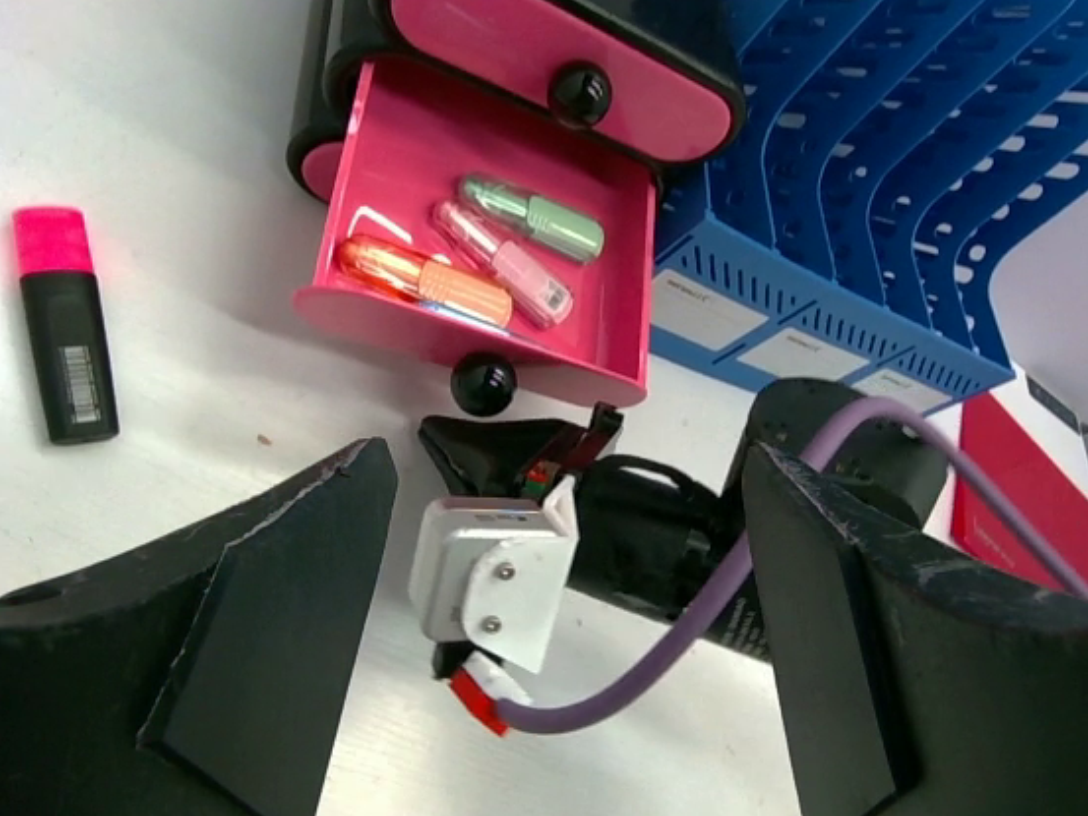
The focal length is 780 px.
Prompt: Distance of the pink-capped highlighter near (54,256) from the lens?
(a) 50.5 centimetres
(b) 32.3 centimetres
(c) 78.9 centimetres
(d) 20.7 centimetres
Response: (b)

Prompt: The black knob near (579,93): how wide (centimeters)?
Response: 2.9 centimetres

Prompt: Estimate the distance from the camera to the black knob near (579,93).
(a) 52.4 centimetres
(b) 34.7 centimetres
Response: (b)

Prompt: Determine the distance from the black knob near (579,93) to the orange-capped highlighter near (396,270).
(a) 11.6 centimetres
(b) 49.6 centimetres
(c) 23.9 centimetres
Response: (a)

